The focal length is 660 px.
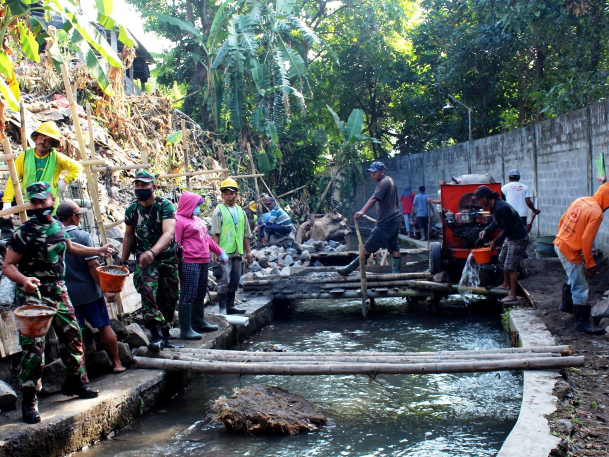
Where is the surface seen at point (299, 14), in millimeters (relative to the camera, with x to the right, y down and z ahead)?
(-239, -9307, 28864)

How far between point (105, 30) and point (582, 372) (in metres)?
24.6

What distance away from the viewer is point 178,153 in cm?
1643

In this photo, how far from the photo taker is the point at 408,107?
2787 cm

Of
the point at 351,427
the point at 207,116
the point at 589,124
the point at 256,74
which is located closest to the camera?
the point at 351,427

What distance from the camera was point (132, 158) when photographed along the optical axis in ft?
43.8

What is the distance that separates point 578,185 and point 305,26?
428 inches

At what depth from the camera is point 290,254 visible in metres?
14.7

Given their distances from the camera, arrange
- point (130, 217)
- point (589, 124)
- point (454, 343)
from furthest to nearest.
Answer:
point (589, 124)
point (454, 343)
point (130, 217)

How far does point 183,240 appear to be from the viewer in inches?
281

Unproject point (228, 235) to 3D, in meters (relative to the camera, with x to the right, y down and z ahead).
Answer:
(-0.98, 0.09, 8.47)

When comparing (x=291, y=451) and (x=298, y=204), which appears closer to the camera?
(x=291, y=451)

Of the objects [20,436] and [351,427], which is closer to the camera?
[20,436]

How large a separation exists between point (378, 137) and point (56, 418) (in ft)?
92.7

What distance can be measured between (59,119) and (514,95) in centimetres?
1826

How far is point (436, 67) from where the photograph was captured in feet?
84.6

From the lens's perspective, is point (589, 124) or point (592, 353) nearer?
point (592, 353)

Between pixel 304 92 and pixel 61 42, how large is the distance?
39.5 feet

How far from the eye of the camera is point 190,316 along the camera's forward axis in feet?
24.1

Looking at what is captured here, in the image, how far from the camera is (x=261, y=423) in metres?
5.33

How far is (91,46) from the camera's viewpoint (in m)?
9.16

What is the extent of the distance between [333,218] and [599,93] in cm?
763

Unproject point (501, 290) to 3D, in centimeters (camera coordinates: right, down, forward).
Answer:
(264, 83, 898)
